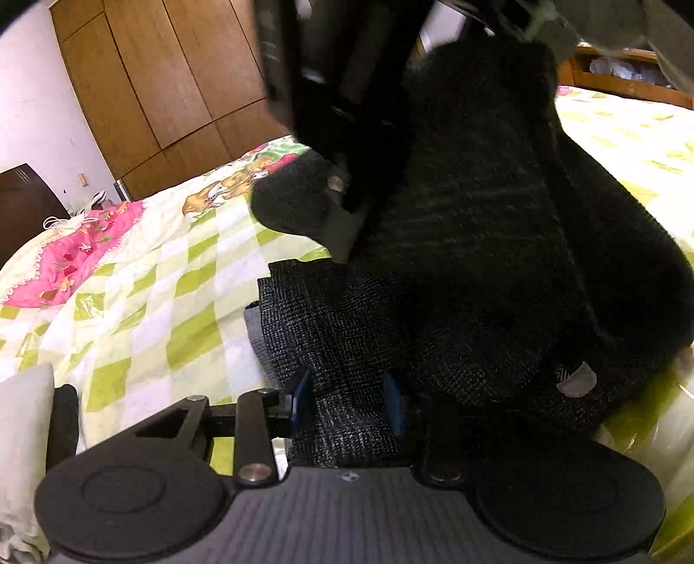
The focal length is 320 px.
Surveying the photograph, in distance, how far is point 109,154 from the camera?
5.473 feet

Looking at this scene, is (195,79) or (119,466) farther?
(195,79)

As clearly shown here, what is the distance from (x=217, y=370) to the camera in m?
0.20

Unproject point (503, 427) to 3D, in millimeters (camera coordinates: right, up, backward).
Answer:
(42, -35, -76)

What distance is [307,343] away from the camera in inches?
5.92

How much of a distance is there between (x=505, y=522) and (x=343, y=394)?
4.03 inches

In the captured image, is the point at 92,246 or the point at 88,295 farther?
the point at 92,246

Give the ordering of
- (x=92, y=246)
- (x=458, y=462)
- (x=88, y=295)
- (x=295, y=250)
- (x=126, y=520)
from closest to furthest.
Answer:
(x=126, y=520) < (x=458, y=462) < (x=295, y=250) < (x=88, y=295) < (x=92, y=246)

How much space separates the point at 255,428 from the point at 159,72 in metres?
2.46

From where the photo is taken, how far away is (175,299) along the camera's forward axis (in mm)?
308

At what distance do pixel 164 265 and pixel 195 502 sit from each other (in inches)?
17.49

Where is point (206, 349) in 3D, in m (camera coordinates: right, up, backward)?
(-0.108, -0.038, -0.224)

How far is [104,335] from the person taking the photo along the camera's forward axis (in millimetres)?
315

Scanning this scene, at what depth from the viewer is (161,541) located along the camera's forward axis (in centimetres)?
3.5

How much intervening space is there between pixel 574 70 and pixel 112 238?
1909mm

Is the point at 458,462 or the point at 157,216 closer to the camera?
the point at 458,462

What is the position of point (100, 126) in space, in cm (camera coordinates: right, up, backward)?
(-177.8, 122.1, -153.3)

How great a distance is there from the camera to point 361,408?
135 mm

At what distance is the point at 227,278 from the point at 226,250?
3.11 inches

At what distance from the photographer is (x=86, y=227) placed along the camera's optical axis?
2.535 ft

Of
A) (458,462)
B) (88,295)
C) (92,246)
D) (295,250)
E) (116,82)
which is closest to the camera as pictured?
(458,462)

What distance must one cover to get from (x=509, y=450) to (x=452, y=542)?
0.104 ft

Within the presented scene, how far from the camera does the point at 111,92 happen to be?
1.43 m
